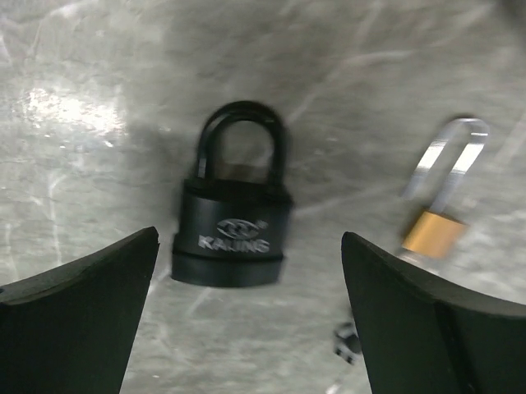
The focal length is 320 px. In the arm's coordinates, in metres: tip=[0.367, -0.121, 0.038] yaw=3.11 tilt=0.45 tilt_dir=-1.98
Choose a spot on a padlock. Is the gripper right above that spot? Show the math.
Padlock: at (228, 241)
Where the gripper would land: (248, 236)
Gap right in the image ≈ -0.010 m
Gap up in the image ≈ -0.002 m
Image right, in the arm's axes = (cos(yaw), sin(yaw)) = (cos(3.11), sin(3.11)) = (-1.000, 0.032)
Image up, in the arm's axes = (-sin(yaw), cos(yaw)) = (-0.032, -1.000)
Move = gap right × image right + gap up × image up = -0.010 × (-1.000, 0.032) + (-0.002) × (-0.032, -1.000) = (0.010, 0.002) m
Goal = tip + move = (0.367, -0.121) + (0.010, 0.002) = (0.377, -0.119) m
Distance to move = √(0.010² + 0.002²) = 0.010 m
Lined up (within 0.02 m)? 0.010 < 0.02, so yes
